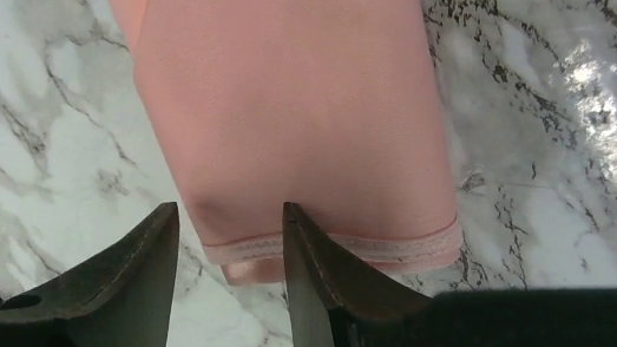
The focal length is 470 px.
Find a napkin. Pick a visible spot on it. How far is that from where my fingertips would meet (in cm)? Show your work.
Where the fingertips would meet: at (229, 213), depth: about 14.9 cm
Napkin: at (293, 67), depth: about 12.8 cm
Forward = object depth - fingertip depth = 12.8 - 14.9 = -2.1 cm
Right of the fingertips: about 1.8 cm
Down from the fingertips: about -4.3 cm
Total distance = sqrt(forward^2 + right^2 + down^2) = sqrt((-2.1)^2 + 1.8^2 + (-4.3)^2) = 5.1 cm
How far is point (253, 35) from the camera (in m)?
0.13
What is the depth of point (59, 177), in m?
0.21
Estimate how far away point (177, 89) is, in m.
0.14
